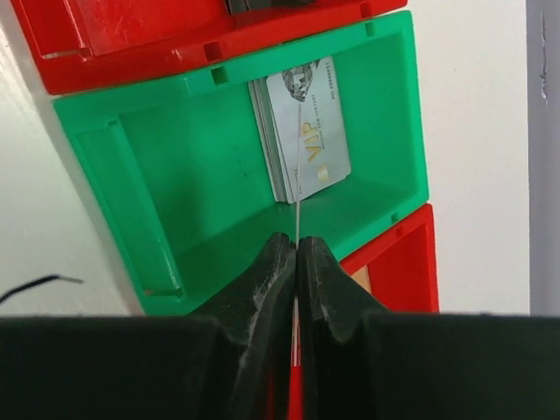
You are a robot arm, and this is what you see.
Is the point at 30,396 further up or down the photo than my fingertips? In the photo, the point at 30,396 appears further down.
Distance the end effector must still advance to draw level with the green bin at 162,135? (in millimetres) About 94 millimetres.
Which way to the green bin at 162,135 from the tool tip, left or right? Left, no doubt.
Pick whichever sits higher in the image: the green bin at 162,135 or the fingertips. The green bin at 162,135 is higher in the image.
